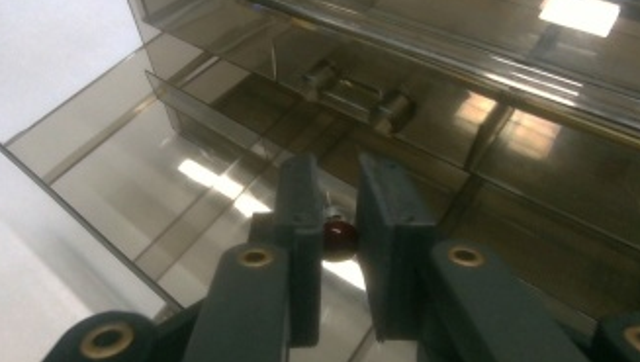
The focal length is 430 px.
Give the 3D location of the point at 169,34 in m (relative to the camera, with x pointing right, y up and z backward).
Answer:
(-0.064, 0.063, -0.176)

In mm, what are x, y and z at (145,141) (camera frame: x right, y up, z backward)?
(-100, 22, -238)

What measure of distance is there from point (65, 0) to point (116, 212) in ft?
0.790

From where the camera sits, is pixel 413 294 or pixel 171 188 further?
pixel 171 188

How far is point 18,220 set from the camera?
20.5 cm

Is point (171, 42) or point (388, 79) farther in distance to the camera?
point (171, 42)

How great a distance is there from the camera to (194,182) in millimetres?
219

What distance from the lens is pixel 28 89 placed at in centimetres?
26.9

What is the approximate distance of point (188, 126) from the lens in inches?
8.79

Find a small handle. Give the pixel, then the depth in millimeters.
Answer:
(359, 96), 126 millimeters

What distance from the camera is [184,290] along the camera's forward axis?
0.183 m

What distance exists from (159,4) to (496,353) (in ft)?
0.555

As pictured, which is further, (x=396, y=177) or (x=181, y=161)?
(x=181, y=161)

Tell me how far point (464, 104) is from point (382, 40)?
2.8cm

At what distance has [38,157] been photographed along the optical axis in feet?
0.543

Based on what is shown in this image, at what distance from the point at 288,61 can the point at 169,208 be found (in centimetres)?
10.8

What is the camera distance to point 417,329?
0.258 feet

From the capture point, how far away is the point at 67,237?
0.654 ft
